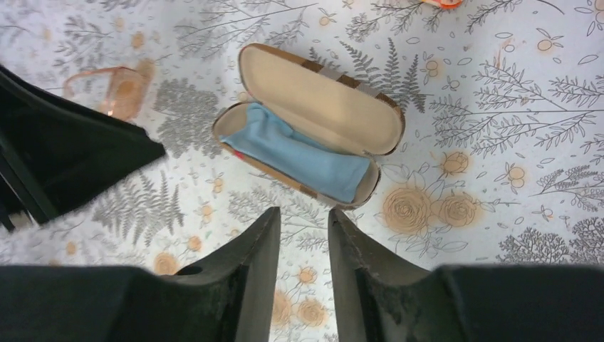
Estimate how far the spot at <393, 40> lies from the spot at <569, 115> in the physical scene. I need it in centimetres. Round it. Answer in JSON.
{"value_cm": 15}
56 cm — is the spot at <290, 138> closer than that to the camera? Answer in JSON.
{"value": true}
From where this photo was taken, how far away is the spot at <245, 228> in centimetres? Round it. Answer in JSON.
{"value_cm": 33}
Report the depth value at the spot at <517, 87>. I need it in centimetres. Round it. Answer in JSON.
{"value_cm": 24}
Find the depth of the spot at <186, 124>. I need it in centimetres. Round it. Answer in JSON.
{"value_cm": 35}
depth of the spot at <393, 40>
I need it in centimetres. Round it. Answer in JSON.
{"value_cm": 27}
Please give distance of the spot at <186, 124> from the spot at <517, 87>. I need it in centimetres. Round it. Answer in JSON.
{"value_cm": 32}
